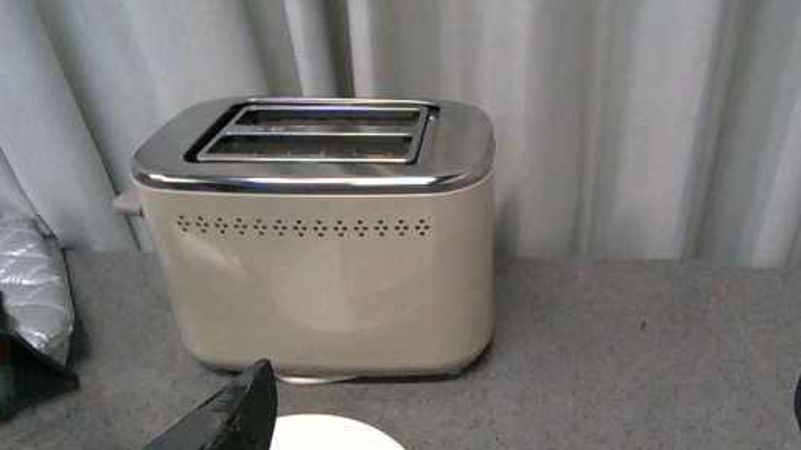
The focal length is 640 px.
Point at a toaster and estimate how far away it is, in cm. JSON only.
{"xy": [320, 245], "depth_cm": 42.4}
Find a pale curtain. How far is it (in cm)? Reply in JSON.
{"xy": [677, 37], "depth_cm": 54.8}
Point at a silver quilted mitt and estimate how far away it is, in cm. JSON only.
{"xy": [18, 283], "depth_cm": 56.0}
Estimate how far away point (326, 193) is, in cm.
40.4
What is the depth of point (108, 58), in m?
0.600
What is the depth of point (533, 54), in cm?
56.0
